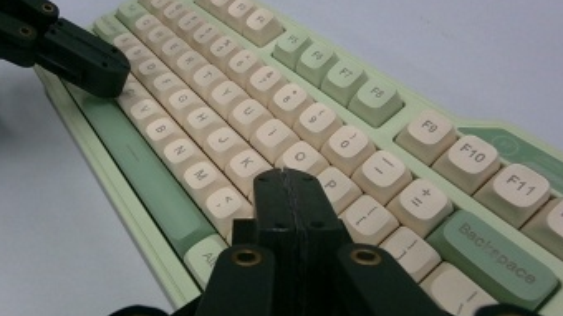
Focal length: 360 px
Give me the depth of the green Backspace key at pixel [499, 258]. I need it in m. No need to be exact.

0.12 m.

gripper aperture needed for the green Backspace key at pixel [499, 258] in m? No need to be exact.

0.02 m.

